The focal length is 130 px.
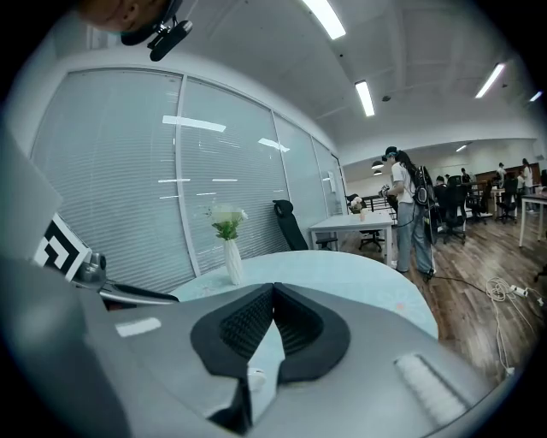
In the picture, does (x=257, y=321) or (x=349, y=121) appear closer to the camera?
(x=257, y=321)

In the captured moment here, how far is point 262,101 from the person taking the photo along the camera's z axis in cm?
127.3

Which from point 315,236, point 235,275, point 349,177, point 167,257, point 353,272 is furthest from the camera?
point 349,177

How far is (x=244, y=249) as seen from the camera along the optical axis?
966 mm

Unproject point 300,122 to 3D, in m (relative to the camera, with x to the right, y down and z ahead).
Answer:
(0.477, -1.716, 1.941)

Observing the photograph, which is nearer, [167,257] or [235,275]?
[235,275]

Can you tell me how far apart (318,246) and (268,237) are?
828 mm

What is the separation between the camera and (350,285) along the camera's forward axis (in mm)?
379

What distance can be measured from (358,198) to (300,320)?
1630 mm

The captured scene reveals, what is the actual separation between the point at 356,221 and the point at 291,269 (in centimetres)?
125.4

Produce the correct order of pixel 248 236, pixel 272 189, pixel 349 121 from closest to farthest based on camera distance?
pixel 248 236 < pixel 272 189 < pixel 349 121

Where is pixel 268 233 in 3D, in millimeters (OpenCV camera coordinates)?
(-41, 127, 1159)

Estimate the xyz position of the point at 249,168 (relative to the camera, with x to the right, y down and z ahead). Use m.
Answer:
(-0.204, -0.446, 1.075)

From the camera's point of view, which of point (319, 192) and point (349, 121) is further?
point (349, 121)

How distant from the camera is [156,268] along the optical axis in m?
0.549

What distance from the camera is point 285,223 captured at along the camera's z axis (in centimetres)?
108.4

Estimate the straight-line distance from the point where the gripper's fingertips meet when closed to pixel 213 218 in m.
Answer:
0.452

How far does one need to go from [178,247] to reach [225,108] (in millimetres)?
1218

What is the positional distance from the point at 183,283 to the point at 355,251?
2617 mm

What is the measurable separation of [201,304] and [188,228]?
0.789 m

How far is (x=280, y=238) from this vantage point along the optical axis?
126.7 centimetres

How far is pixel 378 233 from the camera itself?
2110mm

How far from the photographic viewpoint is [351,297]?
0.322 m

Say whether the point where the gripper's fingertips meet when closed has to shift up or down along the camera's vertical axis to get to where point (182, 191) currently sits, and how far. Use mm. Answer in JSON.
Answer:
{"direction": "up", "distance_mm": 229}

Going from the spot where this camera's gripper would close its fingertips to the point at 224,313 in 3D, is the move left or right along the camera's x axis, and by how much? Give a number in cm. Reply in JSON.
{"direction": "left", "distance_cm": 1.9}

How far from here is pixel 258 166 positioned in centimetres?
114.8

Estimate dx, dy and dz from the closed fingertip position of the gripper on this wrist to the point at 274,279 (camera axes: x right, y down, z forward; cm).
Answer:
(1.3, 20.7, 43.0)
